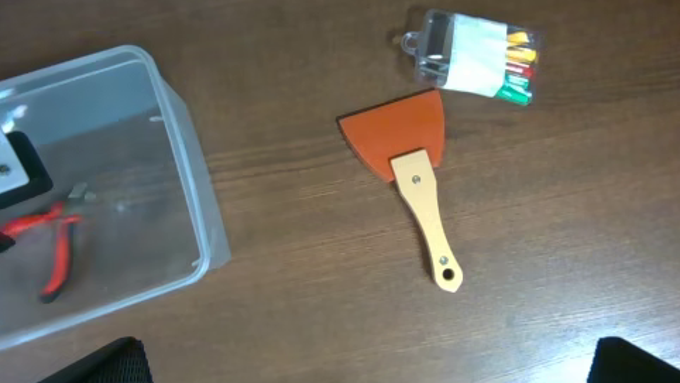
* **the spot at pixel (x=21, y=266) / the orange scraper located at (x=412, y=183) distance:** 15 in
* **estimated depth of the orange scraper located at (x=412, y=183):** 16 in
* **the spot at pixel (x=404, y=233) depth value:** 17 in
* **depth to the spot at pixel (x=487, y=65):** 16 in
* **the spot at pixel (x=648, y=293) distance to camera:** 16 in
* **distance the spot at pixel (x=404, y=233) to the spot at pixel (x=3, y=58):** 17 in
